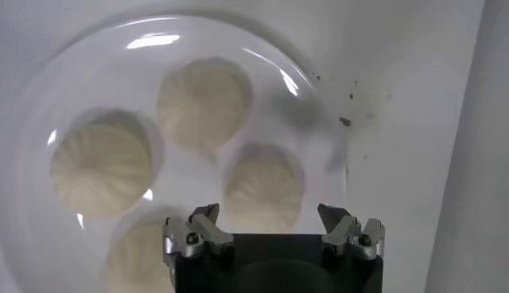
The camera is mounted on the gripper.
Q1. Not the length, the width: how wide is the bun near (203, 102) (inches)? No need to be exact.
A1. Around 3 inches.

